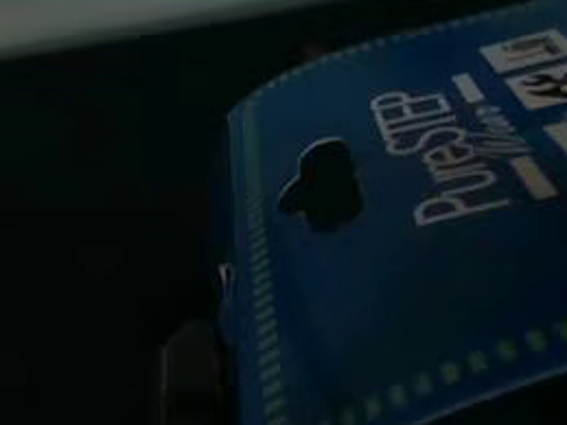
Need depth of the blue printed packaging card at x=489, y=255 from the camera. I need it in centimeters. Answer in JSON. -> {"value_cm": 7.8}
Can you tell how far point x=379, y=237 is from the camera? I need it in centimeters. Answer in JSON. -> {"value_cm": 8.4}
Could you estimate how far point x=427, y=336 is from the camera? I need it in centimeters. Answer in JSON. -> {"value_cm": 7.4}
